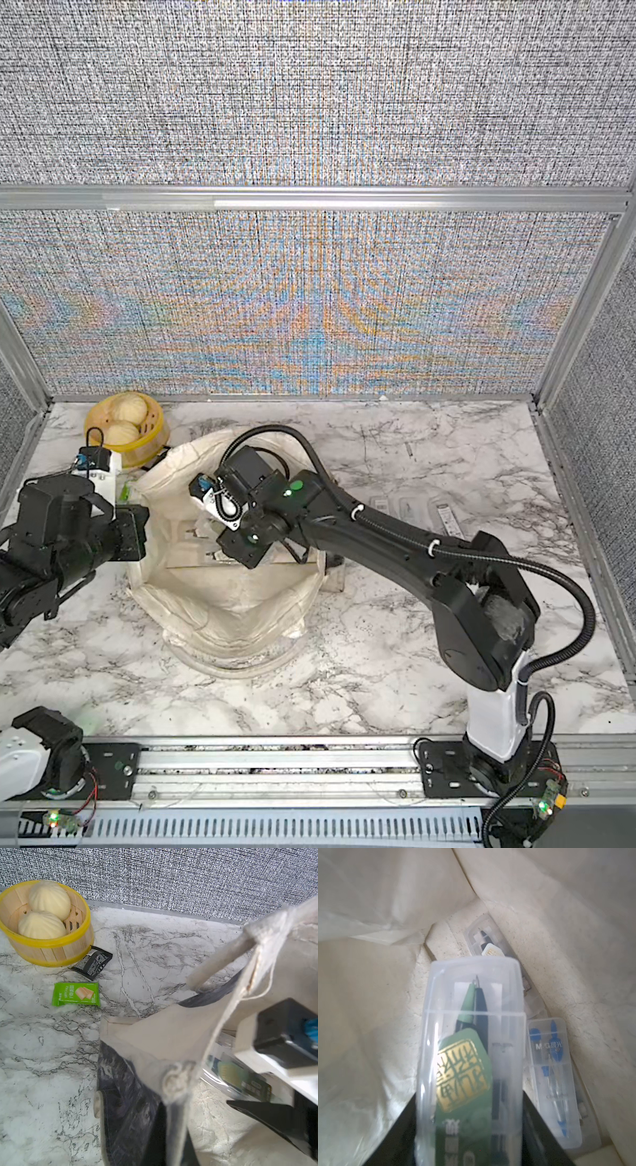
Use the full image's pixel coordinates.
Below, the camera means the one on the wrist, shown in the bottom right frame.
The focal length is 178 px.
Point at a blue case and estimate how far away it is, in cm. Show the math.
Pixel: (553, 1076)
Opposite edges: (532, 1087), (574, 1080)
Apparent span = √((574 − 532)² + (1087 − 1080)²) = 43 px
Actual span ≈ 4.6 cm
Distance = focal length × actual span ÷ apparent span = 178 × 4.6 ÷ 43 = 19.0 cm
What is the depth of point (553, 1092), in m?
0.193
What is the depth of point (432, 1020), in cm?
8.1
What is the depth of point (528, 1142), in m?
0.074
